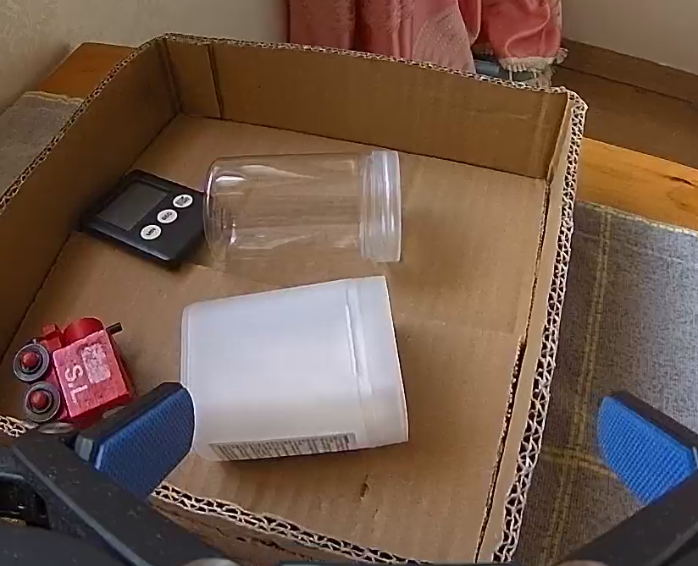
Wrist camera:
lens-to-point at (424,55) distance:
96.9 cm
3D distance between the point at (592,90) and the point at (637,86):
12.5 cm
the point at (424,55)–the point at (298,261) distance:
75.6 cm
camera range to the point at (298,261):
31.8 cm
the point at (53,376) distance from lens:
25.0 cm
the point at (53,376) ↔ the point at (479,400) distance:
18.3 cm
